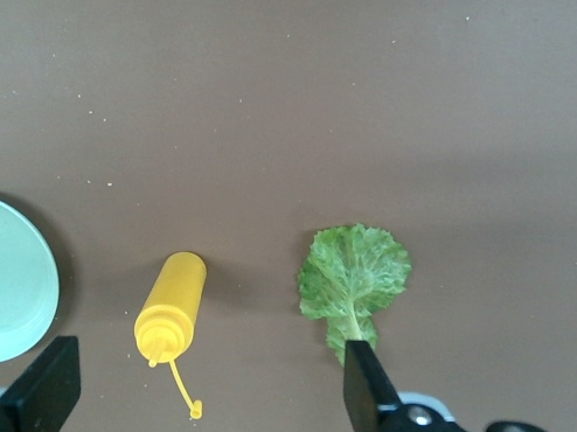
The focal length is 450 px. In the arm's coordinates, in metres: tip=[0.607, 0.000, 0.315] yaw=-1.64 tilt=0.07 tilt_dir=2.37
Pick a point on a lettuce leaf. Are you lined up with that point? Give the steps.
Lettuce leaf: pixel (355, 271)
Where the gripper would land: (246, 190)
Gap right in the image ~ 0.112 m
Gap up in the image ~ -0.081 m
Image right, in the arm's axes = (cos(yaw), sin(yaw)) = (cos(-1.64), sin(-1.64)) = (-0.069, -0.998)
Image up, in the arm's axes = (-sin(yaw), cos(yaw)) = (0.998, -0.069)
Move = gap right * image right + gap up * image up = 0.112 * (-0.069, -0.998) + (-0.081) * (0.998, -0.069) = (-0.089, -0.106) m
New position = tip + move = (0.607, 0.000) + (-0.089, -0.106) = (0.518, -0.106) m
Length of the move = sqrt((-0.089)**2 + (-0.106)**2) = 0.138 m
Lined up (within 0.02 m)? 0.138 >= 0.02, so no
